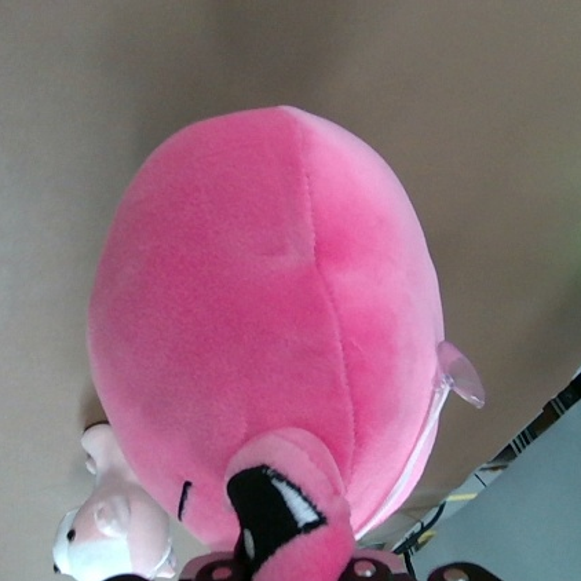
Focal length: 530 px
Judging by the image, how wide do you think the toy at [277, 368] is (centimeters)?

It's about 12.5 centimeters across.

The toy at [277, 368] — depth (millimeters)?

The depth is 161 millimeters.

